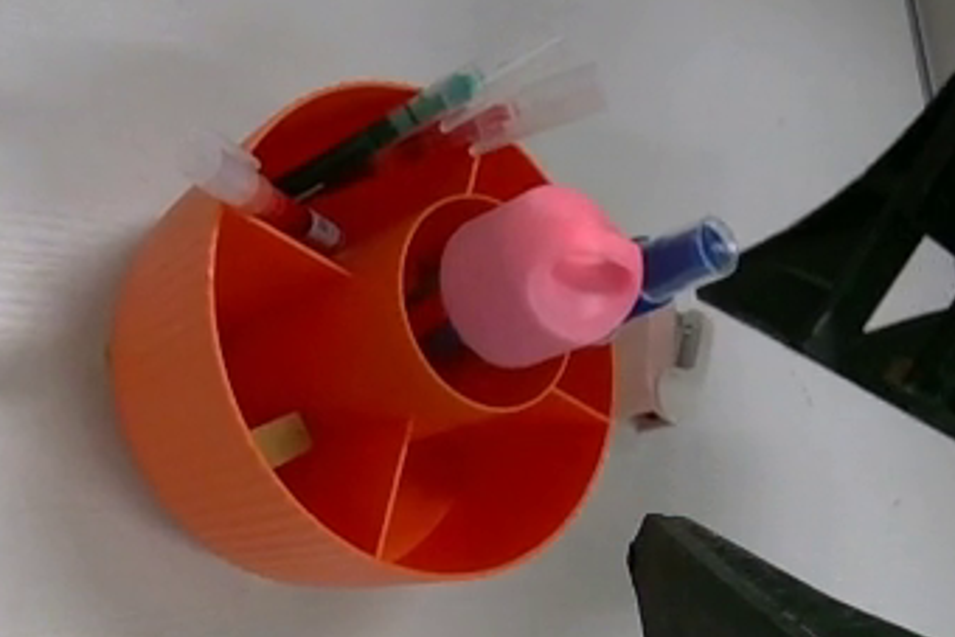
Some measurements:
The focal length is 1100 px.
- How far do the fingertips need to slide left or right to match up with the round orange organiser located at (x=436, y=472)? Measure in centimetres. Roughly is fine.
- 4 centimetres right
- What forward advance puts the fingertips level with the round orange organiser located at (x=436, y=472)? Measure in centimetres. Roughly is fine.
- around 15 centimetres
